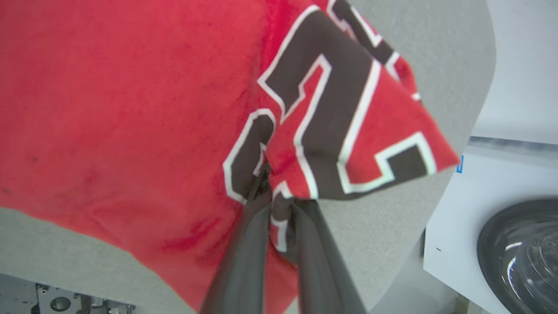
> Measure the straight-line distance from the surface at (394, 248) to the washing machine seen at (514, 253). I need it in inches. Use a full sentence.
Measured point to point, the surface at (394, 248) and the washing machine seen at (514, 253) are 23.3 inches apart.
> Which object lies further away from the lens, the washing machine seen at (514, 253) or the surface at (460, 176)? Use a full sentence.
Between the washing machine seen at (514, 253) and the surface at (460, 176), the object deeper in the scene is the surface at (460, 176).
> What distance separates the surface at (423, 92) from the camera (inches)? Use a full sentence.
The range from the camera to the surface at (423, 92) is 7.6 inches.
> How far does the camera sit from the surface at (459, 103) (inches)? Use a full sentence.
From where the picture was taken, the surface at (459, 103) is about 8.9 inches away.
